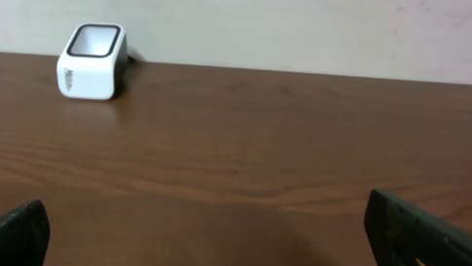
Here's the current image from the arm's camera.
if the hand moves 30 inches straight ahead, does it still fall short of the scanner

no

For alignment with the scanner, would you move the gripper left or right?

left

